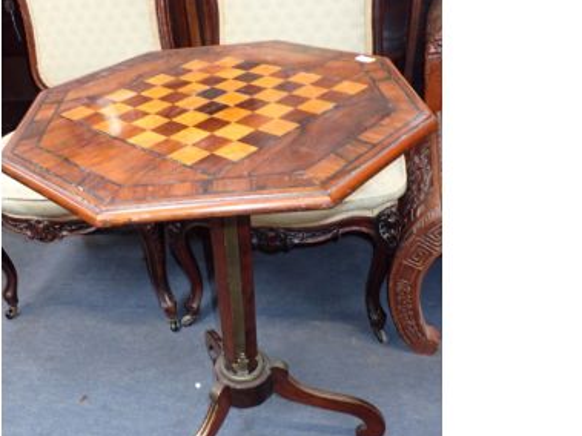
<question>What's the camera depth reading for the carved chair leg at (418, 247)? Roughly is fine. Tell me briefly.</question>
<answer>1.7 metres or so.</answer>
<question>What's the camera depth reading for the surface at (261, 175)? Roughly is fine. Tell me briefly.</question>
<answer>1.3 metres or so.</answer>
<question>What's the camera depth reading for the surface at (387, 151)? Roughly is fine. Tell me briefly.</question>
<answer>1.3 metres or so.</answer>
<question>What's the camera depth reading for the surface at (57, 254)? Roughly is fine. Tell me briefly.</question>
<answer>2.4 metres or so.</answer>
<question>What's the camera depth reading for the surface at (125, 0)? Roughly is fine. Tell me briefly.</question>
<answer>2.0 metres or so.</answer>
